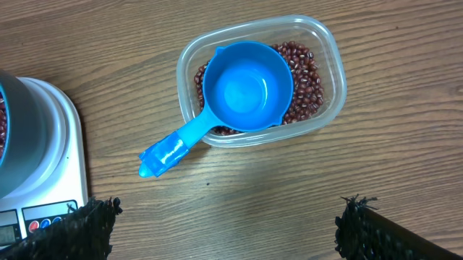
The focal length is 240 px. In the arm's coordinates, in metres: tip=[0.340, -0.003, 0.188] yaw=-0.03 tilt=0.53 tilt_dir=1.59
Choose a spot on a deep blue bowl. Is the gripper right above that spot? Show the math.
Deep blue bowl: pixel (26, 133)
Going straight down, the gripper lands at: (234, 173)
Offset right in the picture ≈ -0.196 m
Offset up in the picture ≈ 0.041 m
Picture right, in the arm's axes = (cos(yaw), sin(yaw)) = (cos(-0.03), sin(-0.03)) = (1.000, -0.030)
Picture up, in the arm's axes = (-sin(yaw), cos(yaw)) = (0.030, 1.000)
Move = offset right × picture right + offset up × picture up = -0.196 × (1.000, -0.030) + 0.041 × (0.030, 1.000) = (-0.195, 0.047) m
New position = tip + move = (0.340, -0.003) + (-0.195, 0.047) = (0.145, 0.044) m
Length of the move = √((-0.195)² + 0.047²) = 0.201 m
Lined up (within 0.02 m)? 0.201 ≥ 0.02, so no
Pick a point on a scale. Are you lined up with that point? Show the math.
Scale: pixel (34, 206)
Going straight down, the gripper lands at: (234, 173)
Offset right in the picture ≈ -0.238 m
Offset up in the picture ≈ -0.041 m
Picture right, in the arm's axes = (cos(yaw), sin(yaw)) = (cos(-0.03), sin(-0.03)) = (1.000, -0.030)
Picture up, in the arm's axes = (-sin(yaw), cos(yaw)) = (0.030, 1.000)
Move = offset right × picture right + offset up × picture up = -0.238 × (1.000, -0.030) + (-0.041) × (0.030, 1.000) = (-0.239, -0.034) m
New position = tip + move = (0.340, -0.003) + (-0.239, -0.034) = (0.101, -0.037) m
Length of the move = √((-0.239)² + (-0.034)²) = 0.241 m
Lined up (within 0.02 m)? 0.241 ≥ 0.02, so no
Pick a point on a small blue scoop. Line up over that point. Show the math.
Small blue scoop: pixel (248, 78)
Going straight down, the gripper lands at: (234, 173)
Offset right in the picture ≈ 0.015 m
Offset up in the picture ≈ 0.108 m
Picture right, in the arm's axes = (cos(yaw), sin(yaw)) = (cos(-0.03), sin(-0.03)) = (1.000, -0.030)
Picture up, in the arm's axes = (-sin(yaw), cos(yaw)) = (0.030, 1.000)
Move = offset right × picture right + offset up × picture up = 0.015 × (1.000, -0.030) + 0.108 × (0.030, 1.000) = (0.018, 0.108) m
New position = tip + move = (0.340, -0.003) + (0.018, 0.108) = (0.358, 0.105) m
Length of the move = √(0.018² + 0.108²) = 0.109 m
Lined up before moving (within 0.02 m)? 0.109 ≥ 0.02, so no
